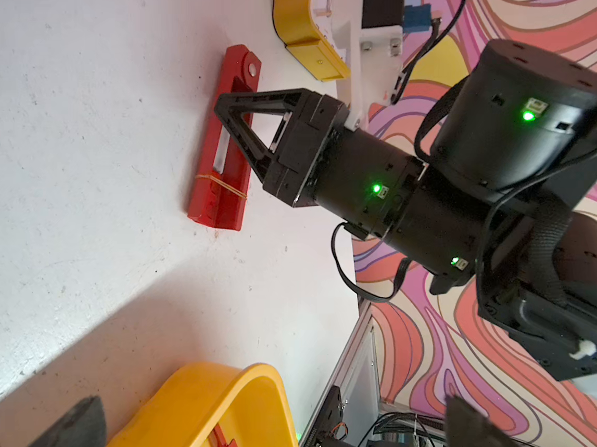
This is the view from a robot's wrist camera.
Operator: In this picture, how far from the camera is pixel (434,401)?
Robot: It's roughly 76.9 cm from the lens.
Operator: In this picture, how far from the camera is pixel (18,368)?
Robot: It's roughly 16.7 cm from the lens.
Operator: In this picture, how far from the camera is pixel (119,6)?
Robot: It's roughly 20.6 cm from the lens.
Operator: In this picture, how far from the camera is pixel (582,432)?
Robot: It's roughly 65.1 cm from the lens.
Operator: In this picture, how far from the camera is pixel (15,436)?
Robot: It's roughly 16.8 cm from the lens.
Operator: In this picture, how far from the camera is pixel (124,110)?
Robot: It's roughly 21.3 cm from the lens.
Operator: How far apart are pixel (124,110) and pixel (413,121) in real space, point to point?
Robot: Just about 45.7 cm.
